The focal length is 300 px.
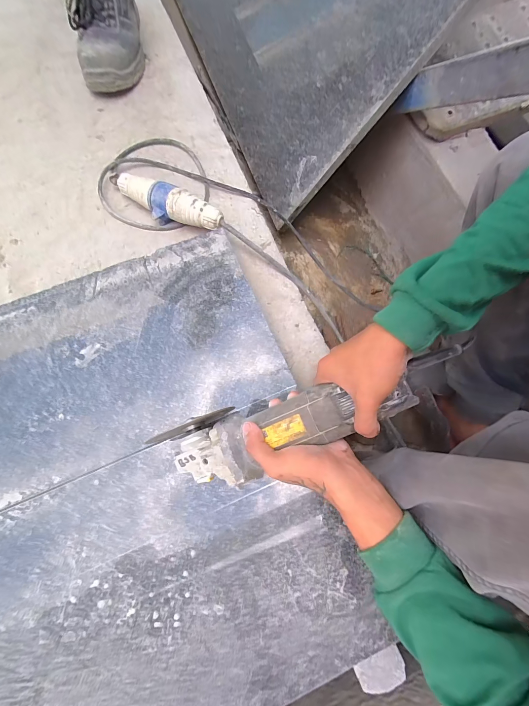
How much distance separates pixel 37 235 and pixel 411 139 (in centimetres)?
68.6

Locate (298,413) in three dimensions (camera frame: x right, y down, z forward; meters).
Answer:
(0.035, 0.062, 0.304)

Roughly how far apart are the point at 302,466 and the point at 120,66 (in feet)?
2.628

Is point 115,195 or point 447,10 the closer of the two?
point 447,10

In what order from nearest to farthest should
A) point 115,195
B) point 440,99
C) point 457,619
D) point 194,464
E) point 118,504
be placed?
point 457,619, point 194,464, point 118,504, point 440,99, point 115,195

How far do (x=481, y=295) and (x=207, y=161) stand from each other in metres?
0.530

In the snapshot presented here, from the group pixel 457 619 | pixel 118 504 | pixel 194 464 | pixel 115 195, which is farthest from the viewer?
pixel 115 195

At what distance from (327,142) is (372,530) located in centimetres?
62.3

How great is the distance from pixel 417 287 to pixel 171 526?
0.387 meters

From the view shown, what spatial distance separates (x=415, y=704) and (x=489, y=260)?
19.41 inches

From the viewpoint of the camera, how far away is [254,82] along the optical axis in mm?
702

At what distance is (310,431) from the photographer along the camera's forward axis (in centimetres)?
29.9

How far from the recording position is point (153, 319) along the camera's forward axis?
0.439 metres

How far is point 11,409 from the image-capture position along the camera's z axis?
40.4 cm

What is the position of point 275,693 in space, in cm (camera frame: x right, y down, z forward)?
(1.2, 37.9, 33.0)

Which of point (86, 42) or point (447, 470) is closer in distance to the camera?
point (447, 470)

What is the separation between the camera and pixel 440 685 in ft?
0.770

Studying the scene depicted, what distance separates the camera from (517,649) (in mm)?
219

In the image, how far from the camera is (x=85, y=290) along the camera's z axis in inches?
17.74

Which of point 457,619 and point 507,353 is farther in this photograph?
point 507,353

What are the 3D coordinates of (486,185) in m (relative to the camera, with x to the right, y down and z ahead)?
(0.269, -0.203, 0.359)

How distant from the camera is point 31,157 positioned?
0.561 metres

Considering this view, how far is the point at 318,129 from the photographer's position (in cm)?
56.5
